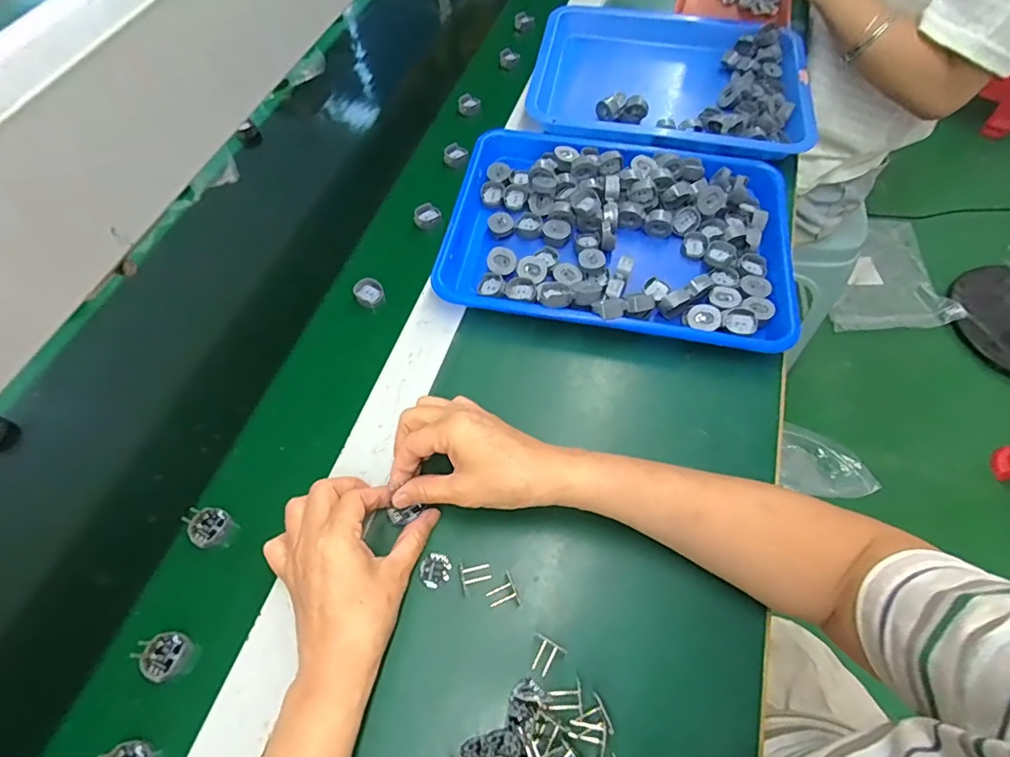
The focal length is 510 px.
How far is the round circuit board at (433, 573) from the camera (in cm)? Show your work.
Endpoints: (435, 552), (435, 589)
Actual span: about 2.7 cm
Span in the image = 589 - 552 = 37 px
Depth = focal length * actual span / span in the image = 510 * 2.7 / 37 = 37.2 cm
